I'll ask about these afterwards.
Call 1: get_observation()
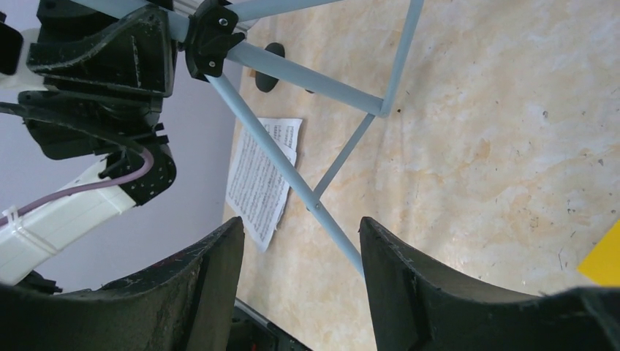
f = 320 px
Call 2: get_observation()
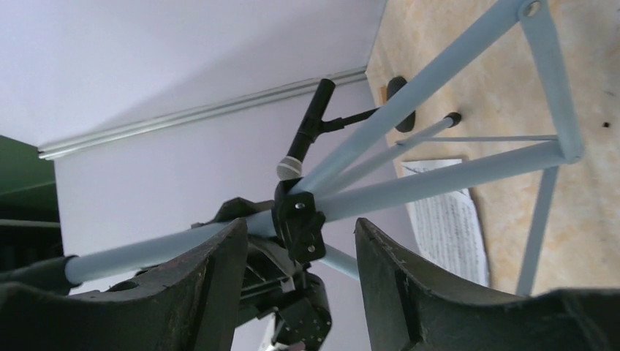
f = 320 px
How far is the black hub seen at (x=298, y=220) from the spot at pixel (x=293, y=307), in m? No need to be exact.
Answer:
0.19 metres
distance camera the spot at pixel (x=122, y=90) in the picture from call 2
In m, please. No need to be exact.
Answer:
0.72 metres
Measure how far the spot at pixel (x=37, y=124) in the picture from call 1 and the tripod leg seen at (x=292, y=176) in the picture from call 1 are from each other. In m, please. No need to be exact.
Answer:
0.26 metres
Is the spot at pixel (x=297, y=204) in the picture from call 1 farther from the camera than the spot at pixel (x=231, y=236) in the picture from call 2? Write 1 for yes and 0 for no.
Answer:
1
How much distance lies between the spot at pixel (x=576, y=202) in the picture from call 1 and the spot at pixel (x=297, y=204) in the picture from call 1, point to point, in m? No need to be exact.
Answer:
0.39 metres
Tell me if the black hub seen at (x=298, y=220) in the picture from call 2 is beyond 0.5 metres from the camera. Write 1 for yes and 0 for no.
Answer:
0
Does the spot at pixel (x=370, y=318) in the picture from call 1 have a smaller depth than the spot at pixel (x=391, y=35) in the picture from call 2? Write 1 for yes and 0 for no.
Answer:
1
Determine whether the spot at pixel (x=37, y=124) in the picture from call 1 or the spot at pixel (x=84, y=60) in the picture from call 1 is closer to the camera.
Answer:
the spot at pixel (x=84, y=60) in the picture from call 1
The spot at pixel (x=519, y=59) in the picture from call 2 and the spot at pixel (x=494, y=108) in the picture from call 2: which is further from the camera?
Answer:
the spot at pixel (x=494, y=108) in the picture from call 2
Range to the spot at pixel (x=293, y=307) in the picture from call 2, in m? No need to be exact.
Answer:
0.35 metres
